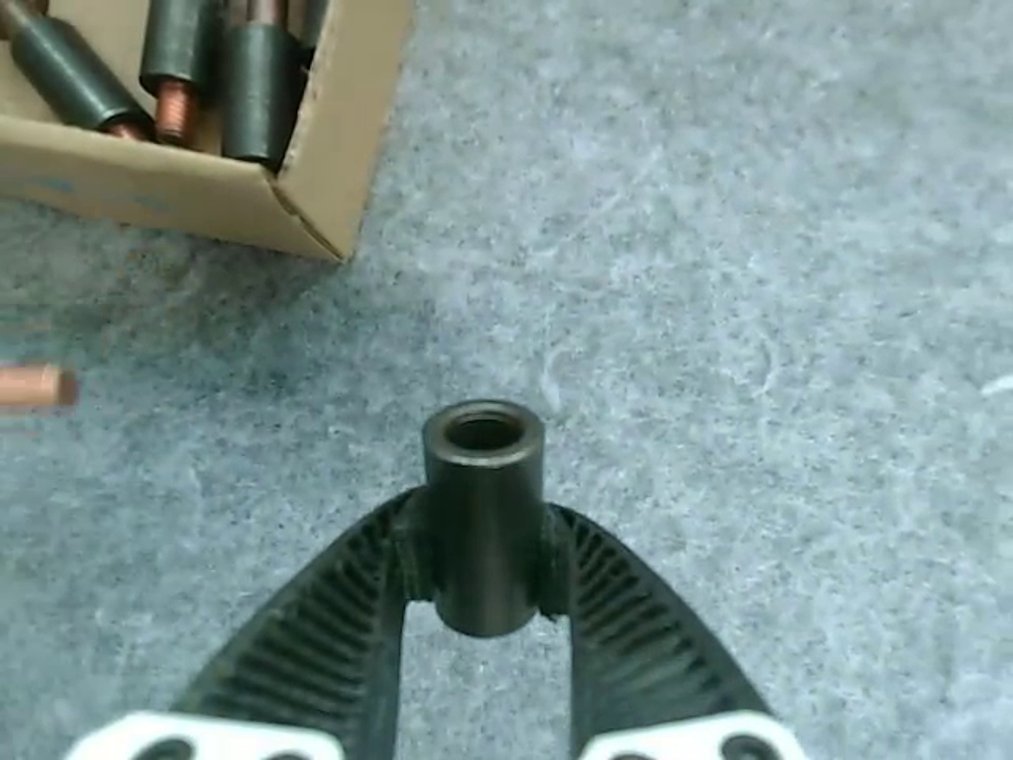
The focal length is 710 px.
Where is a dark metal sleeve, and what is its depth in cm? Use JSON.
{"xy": [483, 510], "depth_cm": 10.7}
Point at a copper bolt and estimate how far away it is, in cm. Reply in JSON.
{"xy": [178, 110], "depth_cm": 17.4}
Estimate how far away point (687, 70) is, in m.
0.181
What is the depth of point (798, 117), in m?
0.178
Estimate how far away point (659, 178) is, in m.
0.178
